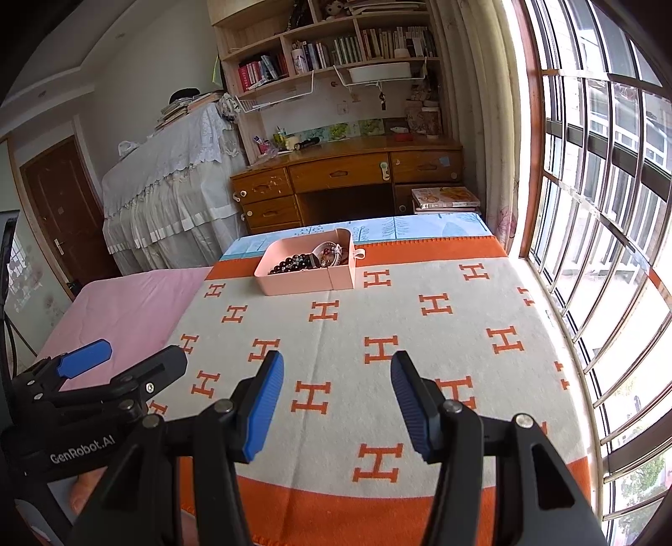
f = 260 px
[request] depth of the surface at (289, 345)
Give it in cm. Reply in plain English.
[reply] The distance between the lens and the surface at (289, 345) is 36.9 centimetres.
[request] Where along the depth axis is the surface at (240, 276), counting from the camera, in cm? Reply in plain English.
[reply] Relative to the camera, the surface at (240, 276) sits at a depth of 53.9 centimetres.
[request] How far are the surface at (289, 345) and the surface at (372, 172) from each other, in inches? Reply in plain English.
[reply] distance from the surface at (289, 345) to the surface at (372, 172) is roughly 38.9 inches
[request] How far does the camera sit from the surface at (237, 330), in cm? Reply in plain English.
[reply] The surface at (237, 330) lies at roughly 41.3 centimetres from the camera.
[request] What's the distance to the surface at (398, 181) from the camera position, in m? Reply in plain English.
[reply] The depth of the surface at (398, 181) is 1.104 metres.
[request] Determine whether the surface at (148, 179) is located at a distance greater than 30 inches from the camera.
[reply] Yes
